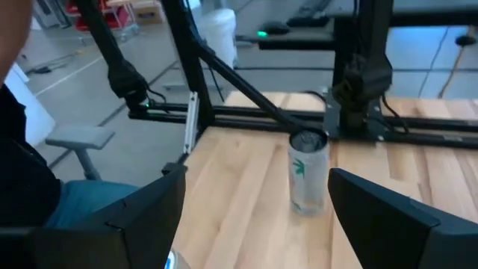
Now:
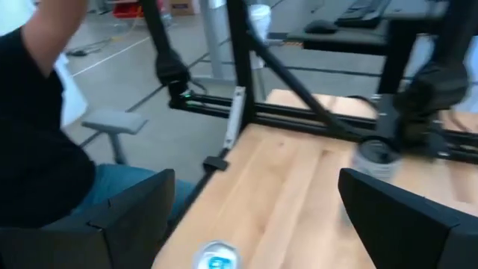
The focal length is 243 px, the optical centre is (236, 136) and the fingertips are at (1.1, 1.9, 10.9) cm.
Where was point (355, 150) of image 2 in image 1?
[288, 142]
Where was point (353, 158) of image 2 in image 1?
[288, 150]
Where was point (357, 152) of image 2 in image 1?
[289, 144]
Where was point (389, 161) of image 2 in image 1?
[317, 150]
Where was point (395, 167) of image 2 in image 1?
[324, 154]
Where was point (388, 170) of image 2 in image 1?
[317, 158]
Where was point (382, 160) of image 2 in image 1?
[313, 149]
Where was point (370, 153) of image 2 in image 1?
[300, 144]
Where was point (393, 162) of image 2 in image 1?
[321, 150]
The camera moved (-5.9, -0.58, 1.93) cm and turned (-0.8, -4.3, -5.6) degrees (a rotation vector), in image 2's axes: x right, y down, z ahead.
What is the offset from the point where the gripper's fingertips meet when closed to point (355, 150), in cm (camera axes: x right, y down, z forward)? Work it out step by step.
In image 1: (288, 142)
Lens distortion: small
Without the rotation = (288, 142) rotated by (0.8, 4.3, 5.6) degrees = (307, 145)
Disparity in x = 307 - 355 = -48 px
Pixels from centre = 307 - 236 = 71 px
Depth = (focal length * move right - pixels from centre * move ahead) / disparity = (243 * (-5.9) - 71 * 1.93) / (-48) = (-1433.7 - 137.03) / (-48) = -1570.73 / (-48) = 32.7 cm
Right of the camera ~ 16.2 cm
Down from the camera ~ 2.0 cm
From the fingertips = (right, down, depth) - fingertips = (16.2, 2.0, 32.7) - (1.1, 1.9, 10.9) = (15.1, 0.1, 21.8) cm
Is that point where the fingertips would close? no
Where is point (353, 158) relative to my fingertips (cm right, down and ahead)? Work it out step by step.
In image 1: (288, 150)
Lens distortion: small
Without the rotation = (288, 150) rotated by (0.8, 4.3, 5.6) degrees = (306, 153)
Disparity in x = 306 - 353 = -47 px
Pixels from centre = 306 - 236 = 70 px
Depth = (focal length * move right - pixels from centre * move ahead) / disparity = (243 * (-5.9) - 70 * 1.93) / (-47) = (-1433.7 - 135.1) / (-47) = -1568.8 / (-47) = 33.4 cm
Right of the camera = (x - centre x) * depth / focal length = (353 - 236) * 33.4 / 243 = 16.1 cm
Down from the camera = (y - centre y) * depth / focal length = (158 - 136) * 33.4 / 243 = 3.0 cm
From the fingertips = (right, down, depth) - fingertips = (16.1, 3.0, 33.4) - (1.1, 1.9, 10.9) = (15.0, 1.1, 22.5) cm
Is that point where the fingertips would close? no
